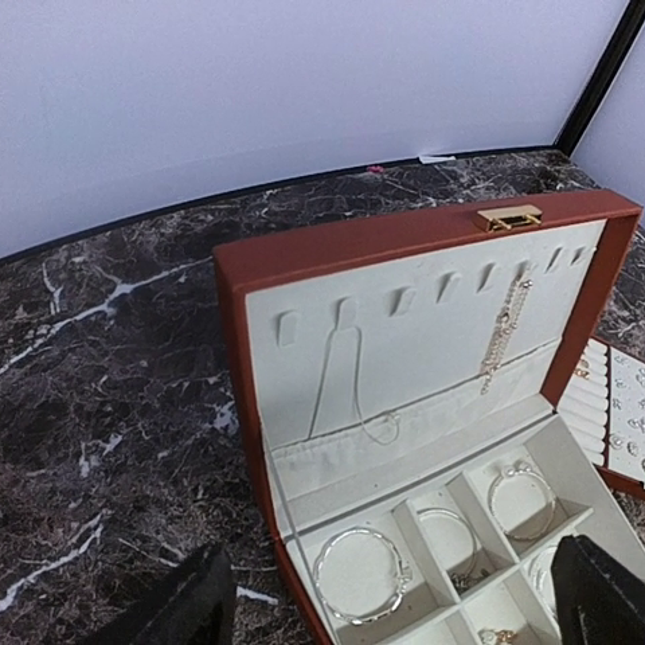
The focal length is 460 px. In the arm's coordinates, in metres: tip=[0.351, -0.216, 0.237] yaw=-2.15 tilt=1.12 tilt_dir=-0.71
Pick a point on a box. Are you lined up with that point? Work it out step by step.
Box: pixel (406, 346)
Going straight down, the gripper lands at: (315, 611)
Gap right in the image: about 0.026 m
Gap up in the image: about 0.116 m
Image right, in the arm's axes = (cos(yaw), sin(yaw)) = (cos(-2.15), sin(-2.15)) = (-0.547, -0.837)
Image up, in the arm's axes = (-sin(yaw), cos(yaw)) = (0.837, -0.547)
Move = gap right * image right + gap up * image up = 0.026 * (-0.547, -0.837) + 0.116 * (0.837, -0.547) = (0.083, -0.085) m
Goal = tip + move = (0.351, -0.216) + (0.083, -0.085) = (0.434, -0.301) m
Distance to move = sqrt(0.083^2 + (-0.085)^2) = 0.119 m
Lined up (within 0.02 m)? 0.119 >= 0.02, so no
